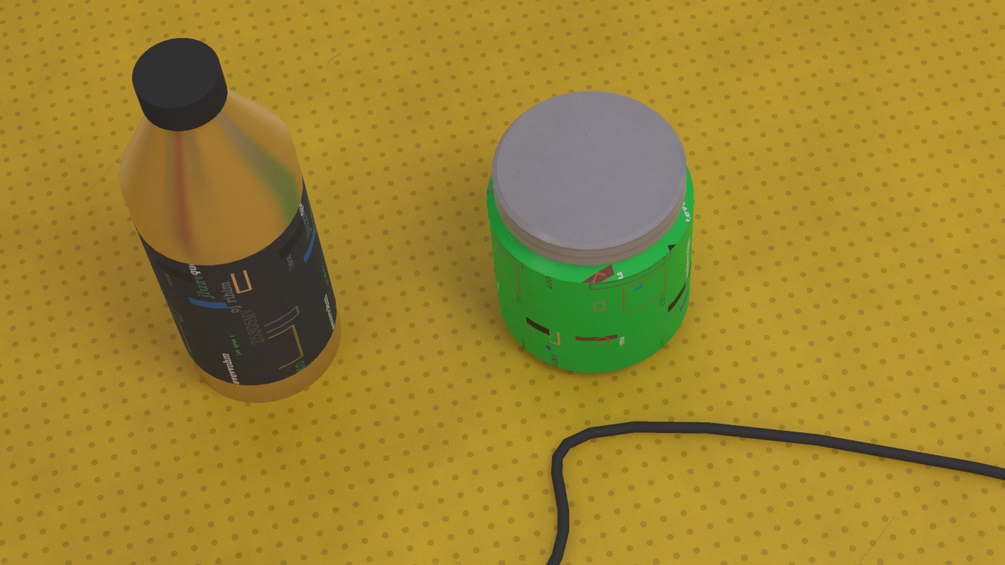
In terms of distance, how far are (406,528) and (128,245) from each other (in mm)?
185

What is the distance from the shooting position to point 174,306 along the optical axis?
710 millimetres

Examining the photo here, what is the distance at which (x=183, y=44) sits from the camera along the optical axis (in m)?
0.63

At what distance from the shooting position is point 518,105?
2.718ft

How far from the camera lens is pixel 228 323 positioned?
27.63 inches

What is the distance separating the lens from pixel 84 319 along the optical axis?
2.568ft

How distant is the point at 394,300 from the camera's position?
2.554ft

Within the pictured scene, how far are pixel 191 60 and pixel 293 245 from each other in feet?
0.29

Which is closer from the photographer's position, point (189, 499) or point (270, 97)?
point (189, 499)

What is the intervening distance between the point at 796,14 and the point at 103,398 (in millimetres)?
354

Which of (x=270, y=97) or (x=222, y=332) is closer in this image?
(x=222, y=332)

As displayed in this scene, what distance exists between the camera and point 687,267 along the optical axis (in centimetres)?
72.8

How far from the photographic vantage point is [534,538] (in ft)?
2.35

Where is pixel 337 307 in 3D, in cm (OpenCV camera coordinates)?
(-6.8, 1.0, 76.5)

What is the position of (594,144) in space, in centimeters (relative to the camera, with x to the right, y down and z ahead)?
(3.4, -5.2, 69.8)

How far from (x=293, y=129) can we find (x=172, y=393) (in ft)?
0.46
